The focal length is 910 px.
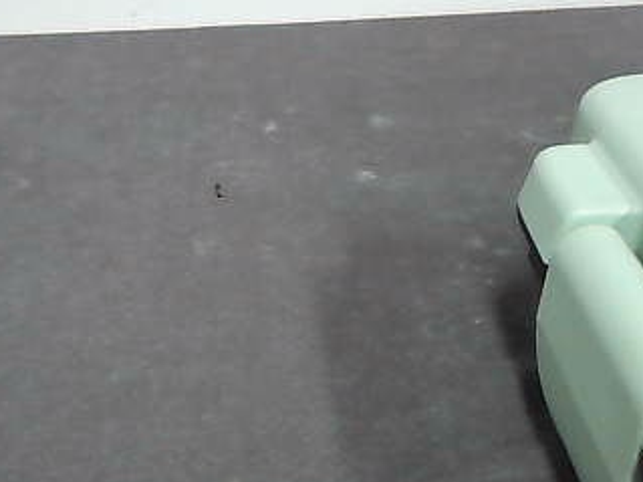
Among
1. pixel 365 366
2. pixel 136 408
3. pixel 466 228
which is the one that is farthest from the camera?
pixel 466 228

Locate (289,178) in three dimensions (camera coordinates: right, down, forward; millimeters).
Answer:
(-17, -32, 472)

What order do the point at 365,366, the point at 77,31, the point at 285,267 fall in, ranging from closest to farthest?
the point at 365,366, the point at 285,267, the point at 77,31

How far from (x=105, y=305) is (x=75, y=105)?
22.8 cm

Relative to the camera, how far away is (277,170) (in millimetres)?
480

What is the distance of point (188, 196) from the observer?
1.491 feet

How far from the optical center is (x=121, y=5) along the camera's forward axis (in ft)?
2.250

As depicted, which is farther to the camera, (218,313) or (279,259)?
(279,259)

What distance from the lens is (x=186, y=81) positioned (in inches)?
23.37

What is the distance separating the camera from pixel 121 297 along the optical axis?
0.376 meters

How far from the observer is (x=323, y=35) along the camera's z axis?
0.672 m

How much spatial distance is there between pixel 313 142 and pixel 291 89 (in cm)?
8.2

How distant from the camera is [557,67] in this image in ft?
1.987

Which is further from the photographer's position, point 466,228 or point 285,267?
point 466,228

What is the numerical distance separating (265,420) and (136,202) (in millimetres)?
176

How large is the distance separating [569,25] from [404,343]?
40.7 centimetres

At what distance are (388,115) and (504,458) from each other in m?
0.283

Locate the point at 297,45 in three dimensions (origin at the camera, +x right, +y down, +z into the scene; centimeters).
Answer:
(-1.7, -13.6, 65.0)

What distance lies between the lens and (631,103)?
319 mm

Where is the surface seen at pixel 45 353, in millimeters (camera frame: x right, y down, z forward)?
(-106, 43, 342)

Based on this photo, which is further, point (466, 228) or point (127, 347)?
point (466, 228)

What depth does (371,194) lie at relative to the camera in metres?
0.456

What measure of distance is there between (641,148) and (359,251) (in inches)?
5.74
